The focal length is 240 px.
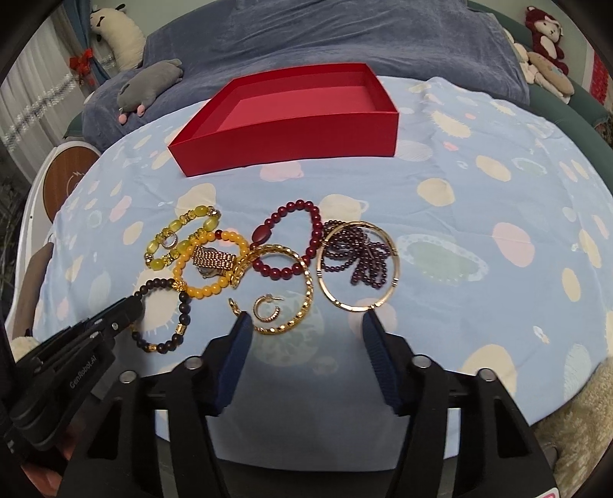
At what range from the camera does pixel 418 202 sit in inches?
7.02

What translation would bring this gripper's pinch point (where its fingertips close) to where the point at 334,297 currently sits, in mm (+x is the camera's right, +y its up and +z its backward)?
(16, 12, -20)

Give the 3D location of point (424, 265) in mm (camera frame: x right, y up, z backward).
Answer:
(80, -5, -149)

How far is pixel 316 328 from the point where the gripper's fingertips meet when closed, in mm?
13

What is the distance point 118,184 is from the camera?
0.300m

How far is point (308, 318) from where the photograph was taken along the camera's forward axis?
0.144 metres

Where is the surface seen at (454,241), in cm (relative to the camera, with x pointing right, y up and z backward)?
(11.1, 1.2, -15.5)

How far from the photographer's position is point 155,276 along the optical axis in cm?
18.2

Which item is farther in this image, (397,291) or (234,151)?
(234,151)

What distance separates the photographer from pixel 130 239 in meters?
0.214

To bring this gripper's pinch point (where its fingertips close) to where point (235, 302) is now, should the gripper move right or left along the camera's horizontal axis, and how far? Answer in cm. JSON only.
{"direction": "left", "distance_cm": 5.1}

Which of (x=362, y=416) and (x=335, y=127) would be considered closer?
(x=362, y=416)

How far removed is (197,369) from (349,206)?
0.519 ft

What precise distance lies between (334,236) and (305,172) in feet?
0.280

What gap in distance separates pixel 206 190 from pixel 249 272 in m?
0.120

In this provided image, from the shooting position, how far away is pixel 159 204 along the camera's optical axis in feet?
0.771

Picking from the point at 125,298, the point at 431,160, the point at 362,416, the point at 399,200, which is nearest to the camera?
the point at 362,416

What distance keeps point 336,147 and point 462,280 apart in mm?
163

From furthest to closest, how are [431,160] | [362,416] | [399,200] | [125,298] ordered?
[431,160], [399,200], [125,298], [362,416]

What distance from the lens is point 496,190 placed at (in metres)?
0.175

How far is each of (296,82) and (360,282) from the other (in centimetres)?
38.3

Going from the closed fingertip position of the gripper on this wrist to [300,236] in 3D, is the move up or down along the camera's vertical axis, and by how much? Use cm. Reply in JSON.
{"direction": "up", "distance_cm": 5.3}

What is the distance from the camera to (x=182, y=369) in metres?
0.069

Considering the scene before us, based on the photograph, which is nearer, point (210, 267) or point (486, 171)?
point (210, 267)

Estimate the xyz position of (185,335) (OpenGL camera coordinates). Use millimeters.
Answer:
(-88, -56, -149)

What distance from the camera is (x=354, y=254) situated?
16.0 cm
